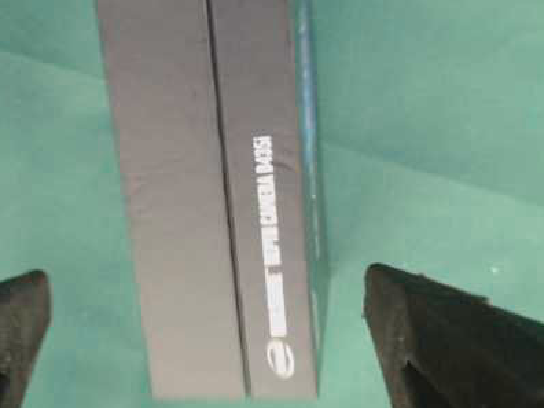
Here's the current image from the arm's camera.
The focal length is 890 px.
Check which of the spot at pixel (x=506, y=400) and the spot at pixel (x=146, y=241) is farther from the camera. Answer: the spot at pixel (x=146, y=241)
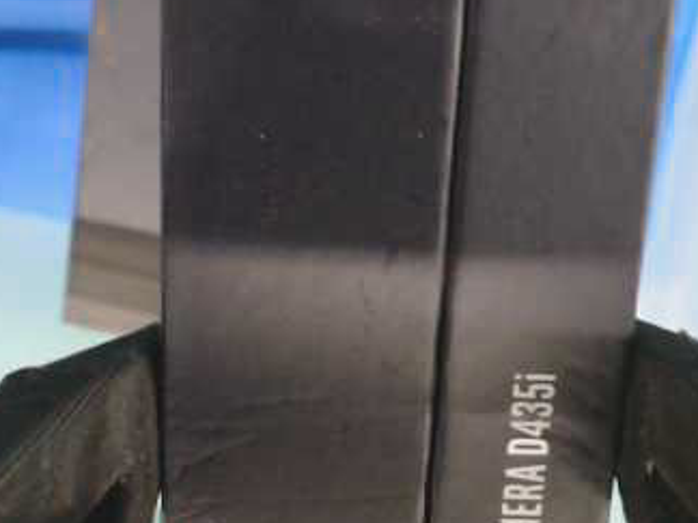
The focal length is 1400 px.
Check which of the spot at pixel (x=50, y=93) and the spot at pixel (x=694, y=375) is farther from the camera. Answer: the spot at pixel (x=50, y=93)
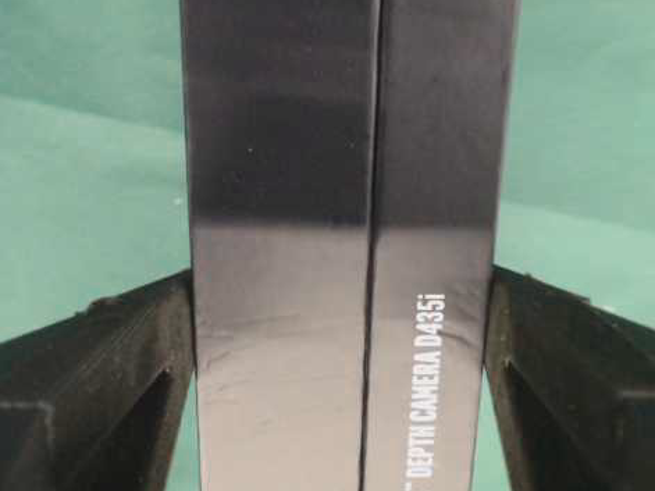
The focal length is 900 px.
Check which of the spot at pixel (x=45, y=433) and the spot at pixel (x=189, y=20) is farther from the camera. Answer: the spot at pixel (x=189, y=20)
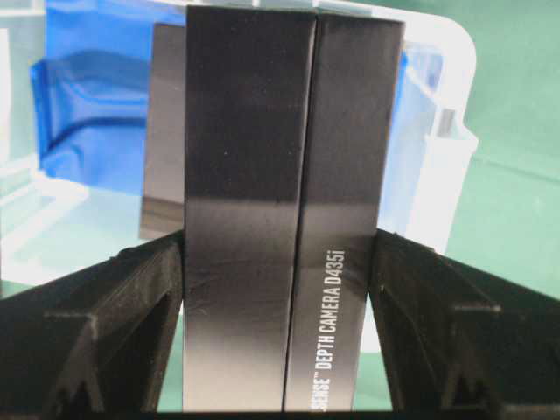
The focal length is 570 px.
Check which of the spot at pixel (x=523, y=113) and the spot at pixel (x=478, y=361) is farther from the camera. Answer: the spot at pixel (x=523, y=113)
